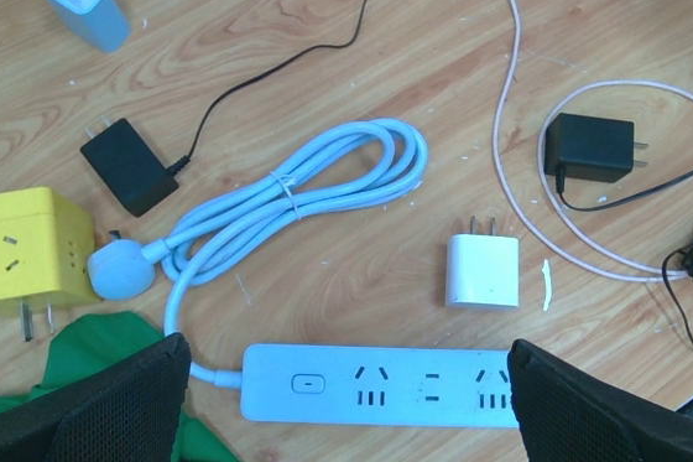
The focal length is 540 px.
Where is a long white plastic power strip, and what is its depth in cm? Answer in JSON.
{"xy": [395, 385], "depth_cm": 30.5}
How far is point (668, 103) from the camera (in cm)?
37.1
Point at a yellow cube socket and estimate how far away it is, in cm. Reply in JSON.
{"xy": [12, 249], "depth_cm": 27.9}
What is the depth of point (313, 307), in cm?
33.9
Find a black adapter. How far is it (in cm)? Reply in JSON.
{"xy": [129, 165], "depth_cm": 32.4}
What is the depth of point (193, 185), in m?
0.35
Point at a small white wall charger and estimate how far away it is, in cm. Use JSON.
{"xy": [484, 269], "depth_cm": 31.9}
